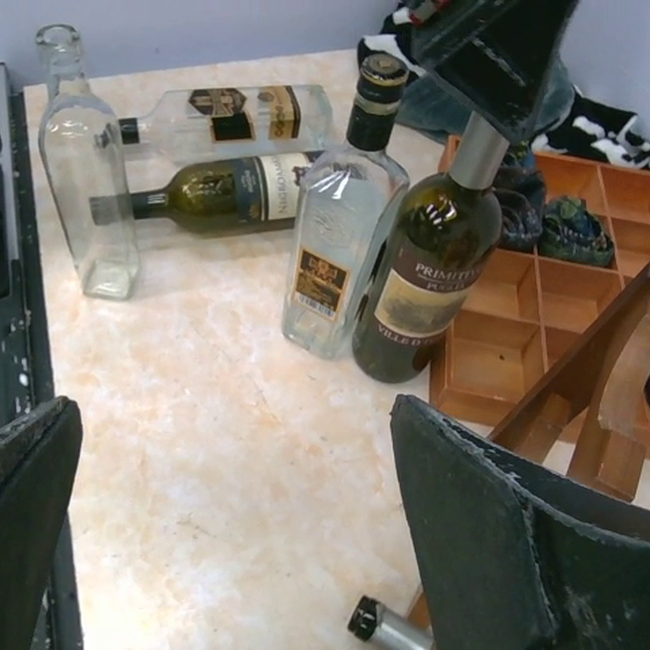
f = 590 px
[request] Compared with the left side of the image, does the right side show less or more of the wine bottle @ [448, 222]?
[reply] More.
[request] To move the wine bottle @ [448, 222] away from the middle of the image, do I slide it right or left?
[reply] Right.
